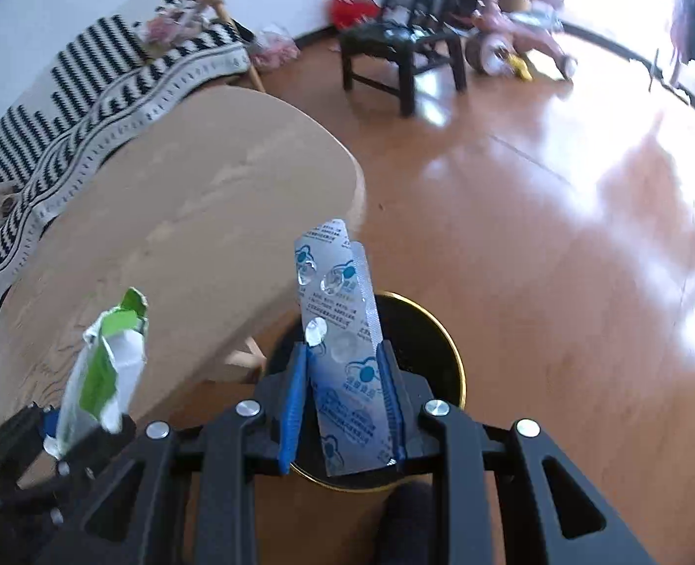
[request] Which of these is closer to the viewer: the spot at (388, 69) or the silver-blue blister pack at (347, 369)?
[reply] the silver-blue blister pack at (347, 369)
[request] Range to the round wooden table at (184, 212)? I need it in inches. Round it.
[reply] 10 inches
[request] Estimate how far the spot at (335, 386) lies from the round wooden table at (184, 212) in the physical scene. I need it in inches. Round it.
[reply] 9 inches
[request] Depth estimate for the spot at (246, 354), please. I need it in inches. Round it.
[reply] 15 inches
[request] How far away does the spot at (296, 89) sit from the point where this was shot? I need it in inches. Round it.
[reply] 49 inches
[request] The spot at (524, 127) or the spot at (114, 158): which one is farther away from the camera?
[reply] the spot at (524, 127)
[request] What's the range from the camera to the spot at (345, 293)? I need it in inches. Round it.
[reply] 5 inches
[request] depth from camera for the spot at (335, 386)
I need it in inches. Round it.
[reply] 4 inches
